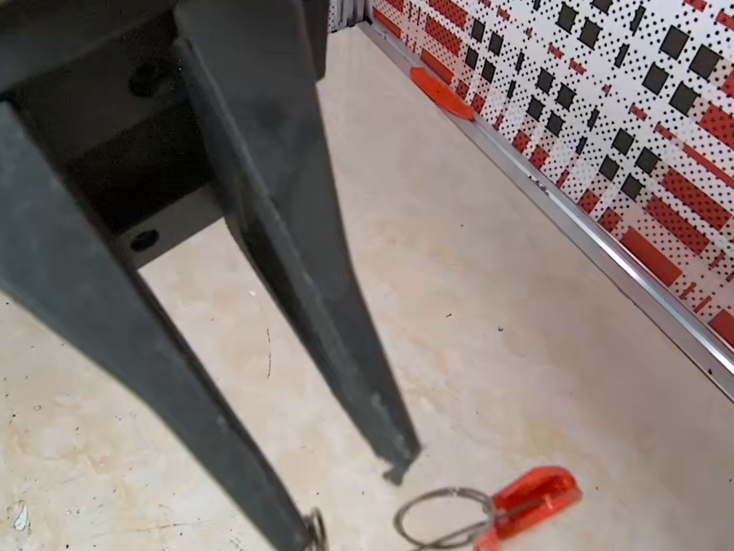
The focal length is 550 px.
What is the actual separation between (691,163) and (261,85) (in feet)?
1.776

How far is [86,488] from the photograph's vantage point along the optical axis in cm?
39.4

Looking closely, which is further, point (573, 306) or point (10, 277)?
point (573, 306)

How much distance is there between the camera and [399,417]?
96 millimetres

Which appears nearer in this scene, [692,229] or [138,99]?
[138,99]

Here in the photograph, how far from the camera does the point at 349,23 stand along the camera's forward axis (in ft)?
2.734

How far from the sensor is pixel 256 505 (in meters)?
0.086

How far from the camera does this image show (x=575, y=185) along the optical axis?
25.67 inches

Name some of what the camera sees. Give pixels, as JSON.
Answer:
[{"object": "keyring", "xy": [528, 500]}]

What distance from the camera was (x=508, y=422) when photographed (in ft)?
1.511

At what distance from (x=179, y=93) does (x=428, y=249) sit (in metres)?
0.470

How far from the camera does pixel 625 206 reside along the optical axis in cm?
60.8

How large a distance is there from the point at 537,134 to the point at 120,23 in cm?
64.3

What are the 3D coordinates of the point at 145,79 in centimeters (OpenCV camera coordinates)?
(-4.0, -3.2, 9.6)

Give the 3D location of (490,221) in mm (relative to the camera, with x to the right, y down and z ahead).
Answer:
(127, -51, 594)

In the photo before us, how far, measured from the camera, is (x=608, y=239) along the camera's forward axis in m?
0.616

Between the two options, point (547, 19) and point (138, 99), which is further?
point (547, 19)

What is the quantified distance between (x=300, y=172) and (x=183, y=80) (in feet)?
0.093
